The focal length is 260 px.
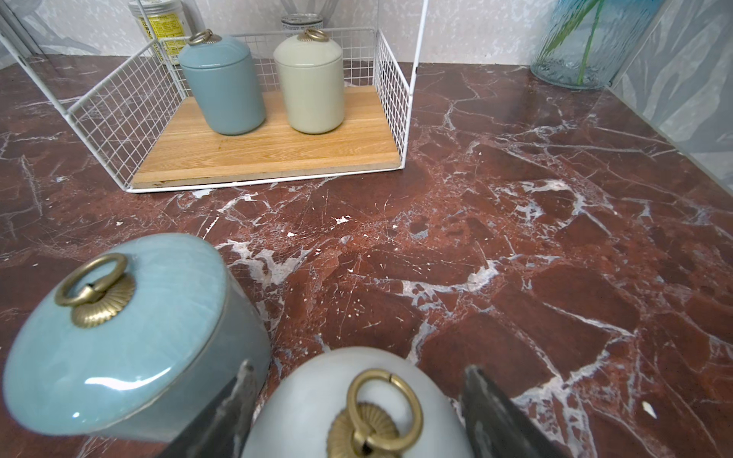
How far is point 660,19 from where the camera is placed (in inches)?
16.93

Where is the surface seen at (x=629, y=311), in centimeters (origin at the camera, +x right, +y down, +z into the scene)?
(20.8, 5.7, 19.6)

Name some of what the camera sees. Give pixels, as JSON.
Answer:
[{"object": "brass ring", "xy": [352, 398]}]

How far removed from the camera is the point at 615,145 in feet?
1.075

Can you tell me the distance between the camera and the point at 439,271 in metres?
0.218

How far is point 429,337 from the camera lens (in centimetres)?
18.5

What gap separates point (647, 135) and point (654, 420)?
0.358m

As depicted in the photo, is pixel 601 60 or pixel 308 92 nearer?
pixel 308 92

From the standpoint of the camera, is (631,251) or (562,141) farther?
(562,141)

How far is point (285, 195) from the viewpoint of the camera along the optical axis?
27.6cm

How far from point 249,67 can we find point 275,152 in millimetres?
92

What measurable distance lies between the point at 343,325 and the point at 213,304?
0.104 m

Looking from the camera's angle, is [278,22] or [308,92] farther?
[278,22]

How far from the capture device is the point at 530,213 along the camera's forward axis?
25.8 centimetres

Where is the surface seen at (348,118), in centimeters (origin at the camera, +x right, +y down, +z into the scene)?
(-1.3, -14.0, 34.5)

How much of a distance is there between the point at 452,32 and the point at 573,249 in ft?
1.499

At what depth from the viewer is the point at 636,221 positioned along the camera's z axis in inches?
9.89

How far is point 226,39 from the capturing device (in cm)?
27.7
